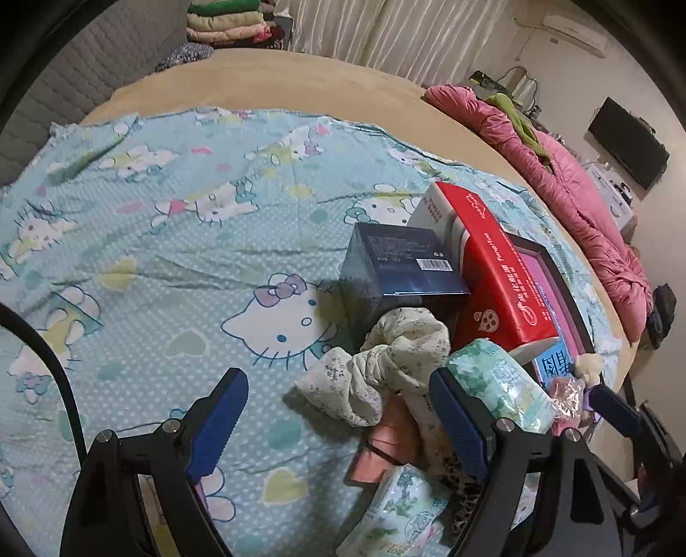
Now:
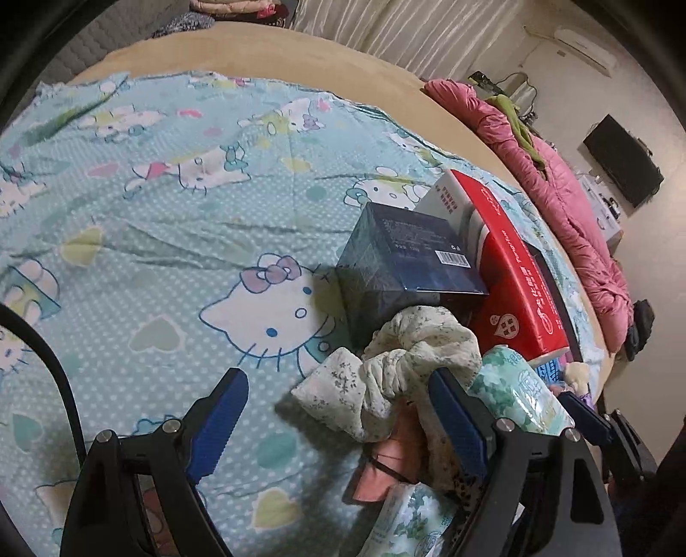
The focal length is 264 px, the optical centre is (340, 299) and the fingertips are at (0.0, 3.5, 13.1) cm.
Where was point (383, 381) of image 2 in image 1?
[365, 370]
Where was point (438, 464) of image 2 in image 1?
[430, 450]
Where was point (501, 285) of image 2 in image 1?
[482, 284]
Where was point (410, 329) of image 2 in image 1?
[391, 327]
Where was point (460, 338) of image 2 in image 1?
[433, 330]
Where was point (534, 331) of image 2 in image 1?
[514, 323]
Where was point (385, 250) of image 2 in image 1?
[369, 263]
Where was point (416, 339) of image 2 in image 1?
[395, 334]
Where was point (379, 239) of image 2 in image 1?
[364, 254]
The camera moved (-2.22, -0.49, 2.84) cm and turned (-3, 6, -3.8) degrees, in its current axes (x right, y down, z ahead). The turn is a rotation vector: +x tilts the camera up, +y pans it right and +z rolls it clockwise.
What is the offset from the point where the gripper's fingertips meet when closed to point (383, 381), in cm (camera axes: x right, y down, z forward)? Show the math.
Same point in image 1: (365, 370)
Lens distortion: small
Corrected for the turn = (365, 370) rotated by (3, -6, 3.8) degrees = (333, 356)
Disparity in x = 333 - 383 = -50 px
Pixels from centre = 333 - 340 = -7 px
Depth = (focal length · move right - pixels from centre · move ahead) / disparity = (264 · (-2.22) - (-7) · 2.84) / (-50) = (-586.08 - (-19.88)) / (-50) = -566.2 / (-50) = 11.3 cm
Right of the camera ≈ 1.9 cm
Down from the camera ≈ 3.7 cm
Offset = (right, down, depth) - fingertips = (1.9, 3.7, 11.3) - (0.0, 3.5, 13.1) = (1.9, 0.2, -1.8) cm
Between the fingers? yes
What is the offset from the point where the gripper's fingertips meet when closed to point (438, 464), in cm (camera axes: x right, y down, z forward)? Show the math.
Same point in image 1: (430, 450)
Lens distortion: too large to triangulate
Depth by eye ≈ 12.9 cm
Right of the camera ≈ 6.0 cm
Down from the camera ≈ 10.0 cm
Offset = (right, down, depth) - fingertips = (6.0, 10.0, 12.9) - (0.0, 3.5, 13.1) = (6.0, 6.5, -0.2) cm
Between the fingers? no
